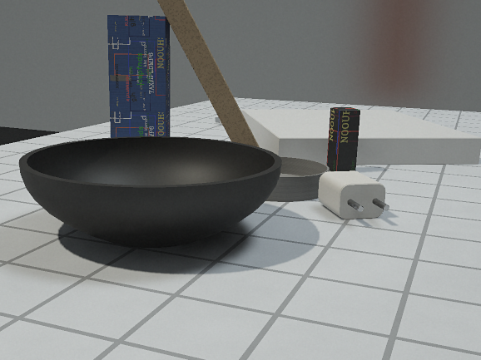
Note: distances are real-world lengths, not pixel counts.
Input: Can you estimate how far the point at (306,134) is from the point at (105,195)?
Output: About 0.36 metres.
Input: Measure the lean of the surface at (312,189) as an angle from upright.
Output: About 3°.
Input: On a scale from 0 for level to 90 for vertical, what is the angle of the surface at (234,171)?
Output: About 57°.
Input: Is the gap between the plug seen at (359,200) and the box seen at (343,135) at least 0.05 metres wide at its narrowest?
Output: Yes.
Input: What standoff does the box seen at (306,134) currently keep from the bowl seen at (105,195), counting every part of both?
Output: About 0.16 metres.
